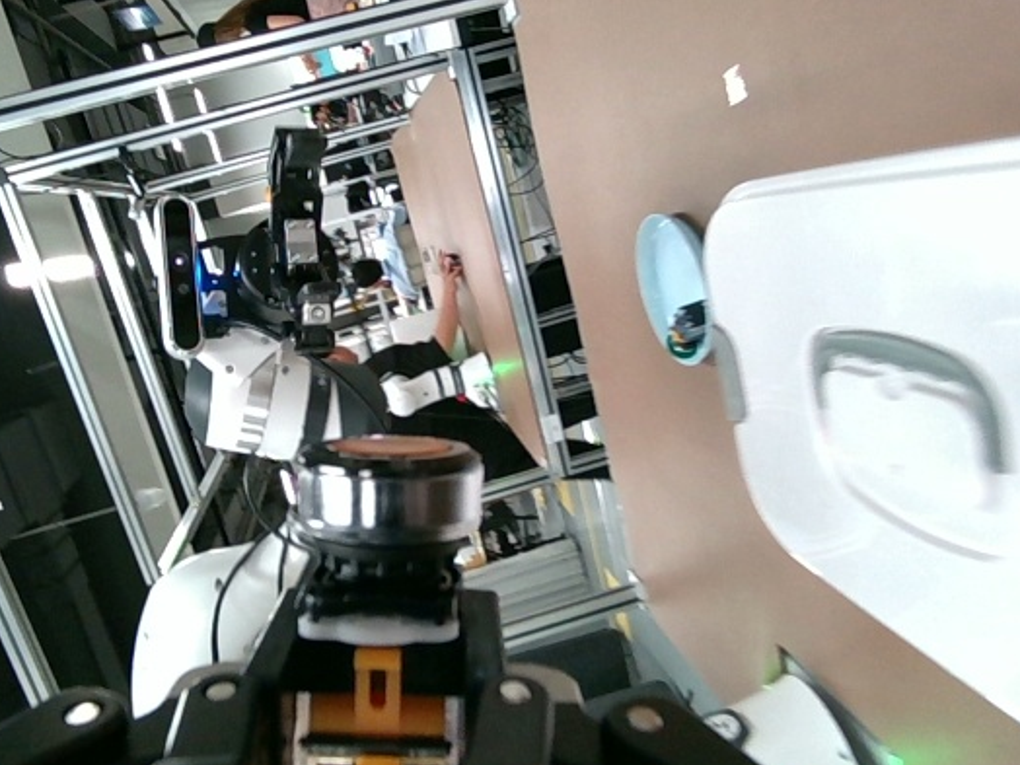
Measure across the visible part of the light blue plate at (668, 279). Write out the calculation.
Actual span ≈ 17.3 cm
Opposite edges: (663, 217), (683, 362)
Apparent span = sqrt((683 - 663)^2 + (362 - 217)^2) = 146 px
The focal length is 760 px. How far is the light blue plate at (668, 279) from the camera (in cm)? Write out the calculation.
Depth = focal length * actual span / apparent span = 760 * 17.3 / 146 = 90.1 cm
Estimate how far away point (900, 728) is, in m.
0.692
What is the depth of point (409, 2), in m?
1.268
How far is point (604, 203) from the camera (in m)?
1.110
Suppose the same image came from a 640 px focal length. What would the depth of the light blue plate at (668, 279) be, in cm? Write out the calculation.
Depth = focal length * actual span / apparent span = 640 * 17.3 / 146 = 75.8 cm
